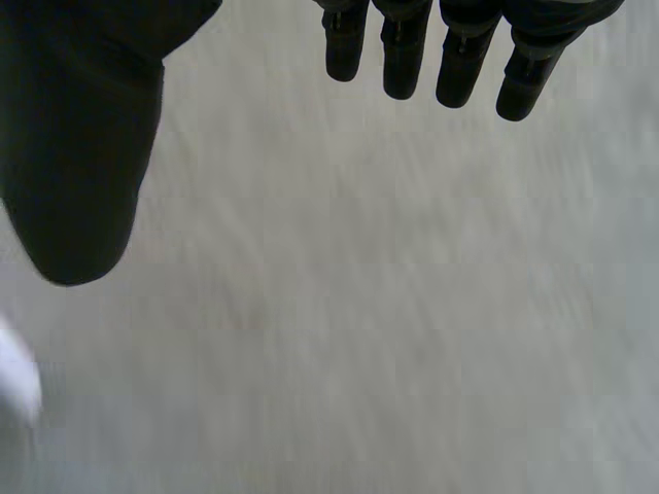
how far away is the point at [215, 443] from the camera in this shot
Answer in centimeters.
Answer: 59.6
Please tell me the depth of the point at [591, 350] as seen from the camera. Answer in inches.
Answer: 28.8
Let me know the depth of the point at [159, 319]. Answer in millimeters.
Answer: 552
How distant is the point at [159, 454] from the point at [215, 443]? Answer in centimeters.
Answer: 8.0
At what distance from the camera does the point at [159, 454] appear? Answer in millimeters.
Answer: 579
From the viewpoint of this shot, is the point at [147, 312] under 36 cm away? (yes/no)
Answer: No
